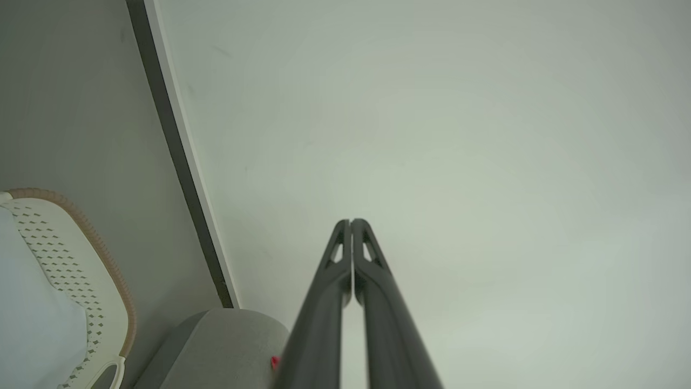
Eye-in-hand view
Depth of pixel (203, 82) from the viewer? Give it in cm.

60.0 centimeters.

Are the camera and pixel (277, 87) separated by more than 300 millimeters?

Yes.

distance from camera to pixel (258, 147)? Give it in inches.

26.5 inches.

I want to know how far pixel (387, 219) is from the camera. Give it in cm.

76.4 centimeters.

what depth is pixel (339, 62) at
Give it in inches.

22.4 inches.

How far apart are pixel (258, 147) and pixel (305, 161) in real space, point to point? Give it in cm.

12.4 centimeters.

